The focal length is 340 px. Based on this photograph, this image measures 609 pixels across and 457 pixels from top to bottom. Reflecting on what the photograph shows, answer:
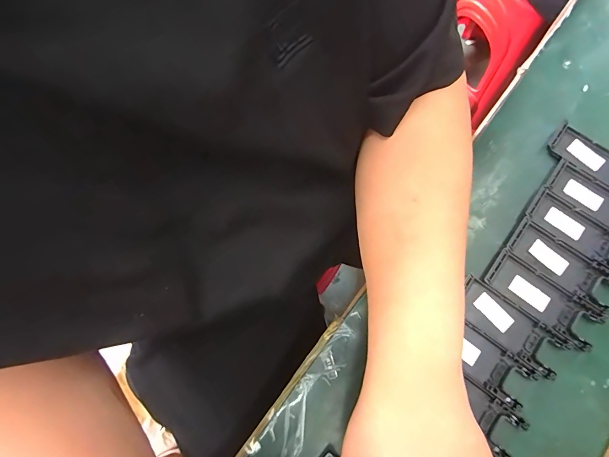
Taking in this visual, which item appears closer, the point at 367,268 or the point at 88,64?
the point at 88,64

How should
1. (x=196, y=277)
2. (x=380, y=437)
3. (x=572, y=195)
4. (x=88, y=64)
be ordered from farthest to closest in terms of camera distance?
(x=572, y=195) > (x=196, y=277) > (x=380, y=437) > (x=88, y=64)

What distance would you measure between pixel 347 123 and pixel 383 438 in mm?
230

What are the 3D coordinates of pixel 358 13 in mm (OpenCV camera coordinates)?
(35, -136, 213)

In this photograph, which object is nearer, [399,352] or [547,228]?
[399,352]

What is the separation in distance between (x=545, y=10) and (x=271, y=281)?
77.9 cm

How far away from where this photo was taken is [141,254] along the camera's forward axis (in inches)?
9.57

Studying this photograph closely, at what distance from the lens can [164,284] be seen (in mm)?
268

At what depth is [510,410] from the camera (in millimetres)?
266

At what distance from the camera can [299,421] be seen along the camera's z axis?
28.9 centimetres

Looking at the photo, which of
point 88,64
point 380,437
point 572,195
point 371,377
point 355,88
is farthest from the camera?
point 572,195

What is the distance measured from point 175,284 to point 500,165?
32.2 cm

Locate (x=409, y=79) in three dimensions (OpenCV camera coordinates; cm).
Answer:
(8.4, -11.8, 26.4)

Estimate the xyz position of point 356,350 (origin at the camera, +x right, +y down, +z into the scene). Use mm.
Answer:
(48, 109, 302)

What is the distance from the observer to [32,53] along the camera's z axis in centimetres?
16.0

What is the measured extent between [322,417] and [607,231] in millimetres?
316

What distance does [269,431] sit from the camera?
29.1 centimetres

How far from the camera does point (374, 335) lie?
0.789ft

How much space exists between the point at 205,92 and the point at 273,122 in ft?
0.19

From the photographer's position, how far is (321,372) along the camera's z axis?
11.74 inches

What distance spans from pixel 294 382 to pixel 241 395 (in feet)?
0.34

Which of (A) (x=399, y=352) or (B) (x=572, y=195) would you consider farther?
(B) (x=572, y=195)

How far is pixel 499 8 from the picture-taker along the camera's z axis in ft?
2.51
